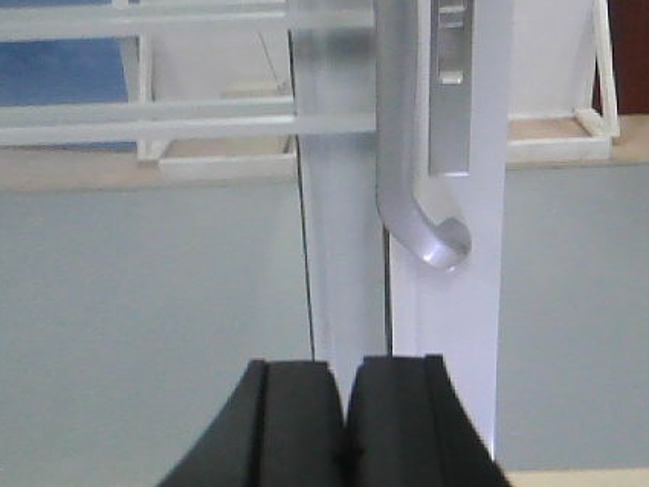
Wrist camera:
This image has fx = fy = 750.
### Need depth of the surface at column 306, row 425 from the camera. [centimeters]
9.7 centimeters, roughly.

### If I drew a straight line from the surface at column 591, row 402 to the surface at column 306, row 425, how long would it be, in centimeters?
About 152.9 centimeters apart.

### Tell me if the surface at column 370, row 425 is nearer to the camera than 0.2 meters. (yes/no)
Yes.

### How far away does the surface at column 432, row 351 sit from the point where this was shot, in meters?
0.569 meters or so.

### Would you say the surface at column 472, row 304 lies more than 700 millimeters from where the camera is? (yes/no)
No.

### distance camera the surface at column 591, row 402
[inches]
Looks like 59.1 inches.

